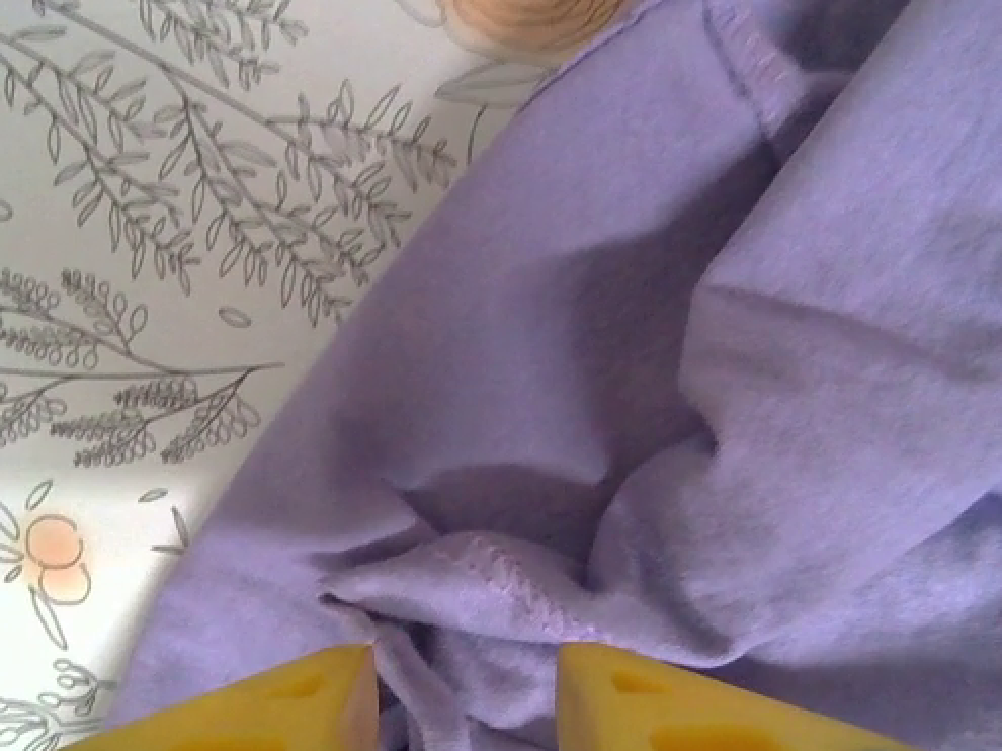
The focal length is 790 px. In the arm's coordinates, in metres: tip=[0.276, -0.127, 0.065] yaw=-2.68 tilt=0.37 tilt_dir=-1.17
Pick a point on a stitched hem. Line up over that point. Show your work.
Stitched hem: at (486, 567)
Spot straight below the gripper: (461, 585)
Offset right in the image ≈ 0.004 m
Offset up in the image ≈ 0.003 m
Image right, in the arm's axes = (cos(yaw), sin(yaw)) = (cos(-2.68), sin(-2.68)) = (-0.895, -0.445)
Image up, in the arm's axes = (-sin(yaw), cos(yaw)) = (0.445, -0.895)
Move = offset right × image right + offset up × image up = 0.004 × (-0.895, -0.445) + 0.003 × (0.445, -0.895) = (-0.002, -0.004) m
Goal = tip + move = (0.276, -0.127) + (-0.002, -0.004) = (0.274, -0.131) m
Distance to move = √((-0.002)² + (-0.004)²) = 0.004 m
Already lined up (within 0.02 m)? 0.004 < 0.02, so yes
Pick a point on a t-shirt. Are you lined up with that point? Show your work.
T-shirt: at (810, 371)
Spot straight below the gripper: (461, 585)
Offset right in the image ≈ 0.050 m
Offset up in the image ≈ 0.034 m
Image right, in the arm's axes = (cos(yaw), sin(yaw)) = (cos(-2.68), sin(-2.68)) = (-0.895, -0.445)
Image up, in the arm's axes = (-sin(yaw), cos(yaw)) = (0.445, -0.895)
Move = offset right × image right + offset up × image up = 0.050 × (-0.895, -0.445) + 0.034 × (0.445, -0.895) = (-0.030, -0.053) m
Goal = tip + move = (0.276, -0.127) + (-0.030, -0.053) = (0.246, -0.180) m
Distance to move = √((-0.030)² + (-0.053)²) = 0.061 m
Lined up (within 0.02 m)? 0.061 ≥ 0.02, so no
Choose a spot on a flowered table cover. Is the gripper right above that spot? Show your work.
Flowered table cover: at (21, 207)
Spot straight below the gripper: (461, 585)
Offset right in the image ≈ -0.077 m
Offset up in the image ≈ 0.065 m
Image right, in the arm's axes = (cos(yaw), sin(yaw)) = (cos(-2.68), sin(-2.68)) = (-0.895, -0.445)
Image up, in the arm's axes = (-sin(yaw), cos(yaw)) = (0.445, -0.895)
Move = offset right × image right + offset up × image up = -0.077 × (-0.895, -0.445) + 0.065 × (0.445, -0.895) = (0.098, -0.024) m
Goal = tip + move = (0.276, -0.127) + (0.098, -0.024) = (0.374, -0.151) m
Distance to move = √(0.098² + (-0.024)²) = 0.101 m
Lined up (within 0.02 m)? 0.101 ≥ 0.02, so no
